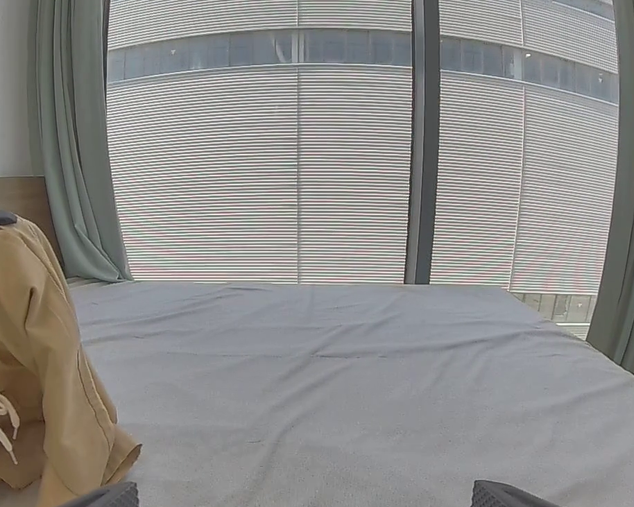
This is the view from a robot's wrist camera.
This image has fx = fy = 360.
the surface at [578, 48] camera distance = 4.4 feet
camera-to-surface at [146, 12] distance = 4.5 feet
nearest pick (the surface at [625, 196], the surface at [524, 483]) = The surface at [524, 483]
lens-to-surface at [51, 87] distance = 4.1 feet
